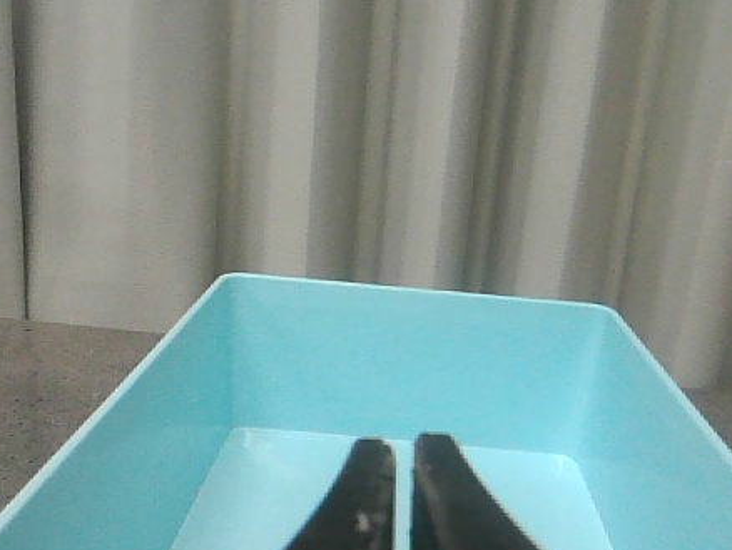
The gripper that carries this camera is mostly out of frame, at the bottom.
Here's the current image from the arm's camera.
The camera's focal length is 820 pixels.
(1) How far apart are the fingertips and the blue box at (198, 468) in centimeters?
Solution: About 34.3 centimeters.
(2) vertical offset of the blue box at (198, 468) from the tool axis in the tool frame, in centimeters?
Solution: 16.4 centimeters down.
